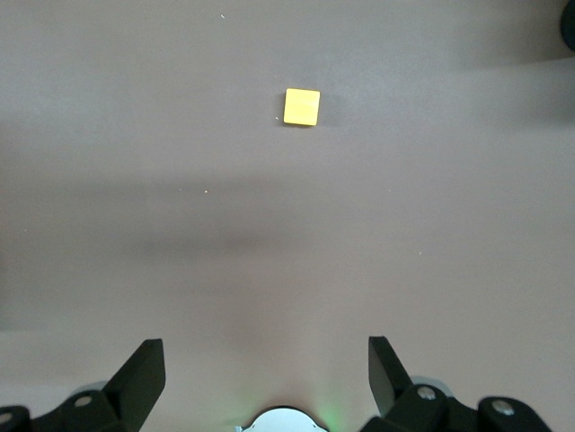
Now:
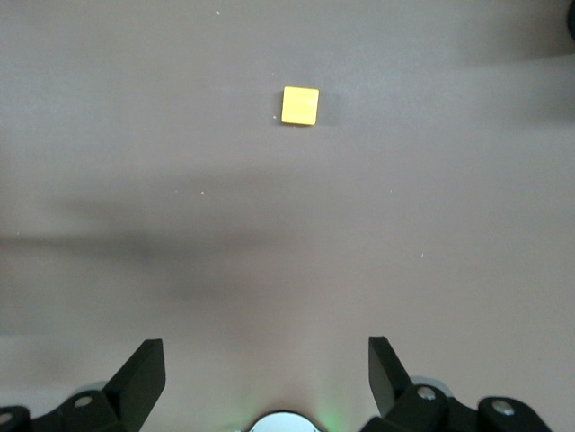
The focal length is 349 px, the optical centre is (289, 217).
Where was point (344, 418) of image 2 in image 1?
[343, 415]
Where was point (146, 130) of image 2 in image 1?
[152, 129]
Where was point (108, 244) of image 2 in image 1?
[112, 241]
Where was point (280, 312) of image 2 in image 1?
[281, 309]
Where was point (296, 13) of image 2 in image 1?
[298, 18]
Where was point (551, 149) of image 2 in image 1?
[546, 151]
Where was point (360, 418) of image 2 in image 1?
[360, 415]
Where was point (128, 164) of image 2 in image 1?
[134, 163]
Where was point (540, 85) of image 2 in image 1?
[535, 88]
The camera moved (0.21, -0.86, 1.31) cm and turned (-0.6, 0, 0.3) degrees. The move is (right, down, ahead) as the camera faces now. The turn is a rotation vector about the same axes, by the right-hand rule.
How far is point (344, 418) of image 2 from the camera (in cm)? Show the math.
In image 1: (343, 415)
Lens distortion: small
Corrected for the turn = (343, 415) rotated by (0.6, 0, -0.3) degrees = (344, 410)
Disparity in y = 410 - 418 = -8 px, too small to triangulate
Depth ≈ 69.7 cm
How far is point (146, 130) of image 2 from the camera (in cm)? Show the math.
In image 1: (152, 129)
Lens distortion: small
Corrected for the turn = (152, 129) rotated by (0.6, 0, -0.3) degrees = (151, 126)
Disparity in x = 151 - 146 = 5 px, too small to triangulate
Depth ≈ 55.9 cm
